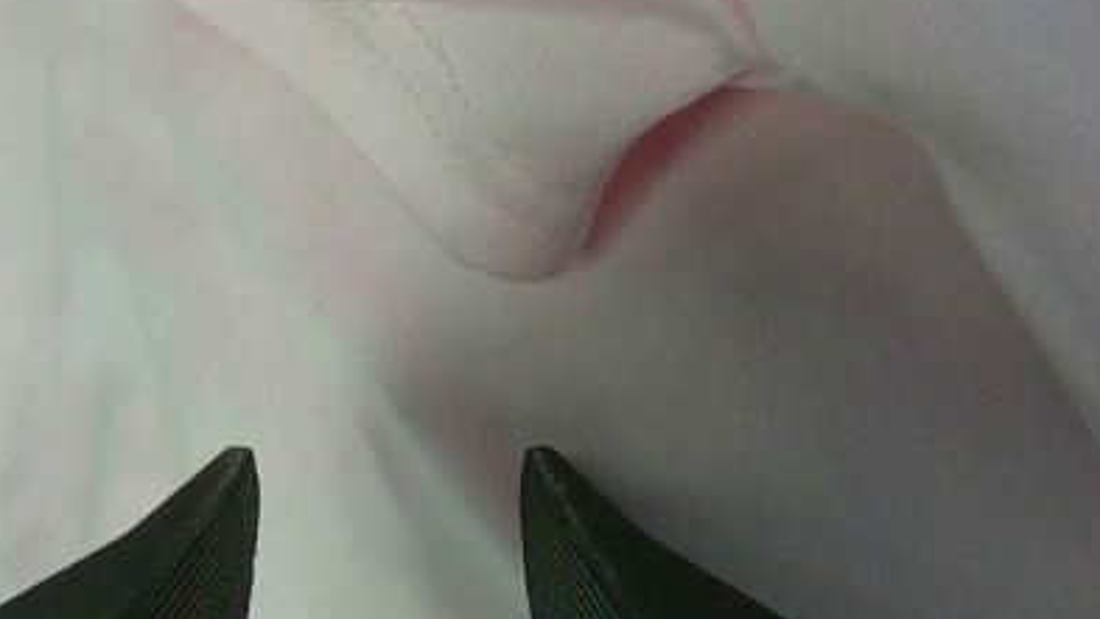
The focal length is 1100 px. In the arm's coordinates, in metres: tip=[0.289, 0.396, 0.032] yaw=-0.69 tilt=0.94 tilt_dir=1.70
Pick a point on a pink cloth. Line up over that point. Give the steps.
Pink cloth: at (244, 79)
Where the gripper would land: (466, 440)
Gap right in the image ≈ -0.044 m
Gap up in the image ≈ 0.049 m
Image right, in the arm's axes = (cos(yaw), sin(yaw)) = (cos(-0.69), sin(-0.69)) = (0.771, -0.637)
Image up, in the arm's axes = (-sin(yaw), cos(yaw)) = (0.637, 0.771)
Move = gap right × image right + gap up × image up = -0.044 × (0.771, -0.637) + 0.049 × (0.637, 0.771) = (-0.003, 0.066) m
Target = tip + move = (0.289, 0.396) + (-0.003, 0.066) = (0.286, 0.462) m
Distance to move = √((-0.003)² + 0.066²) = 0.066 m
Lined up already (within 0.02 m)? 0.066 ≥ 0.02, so no
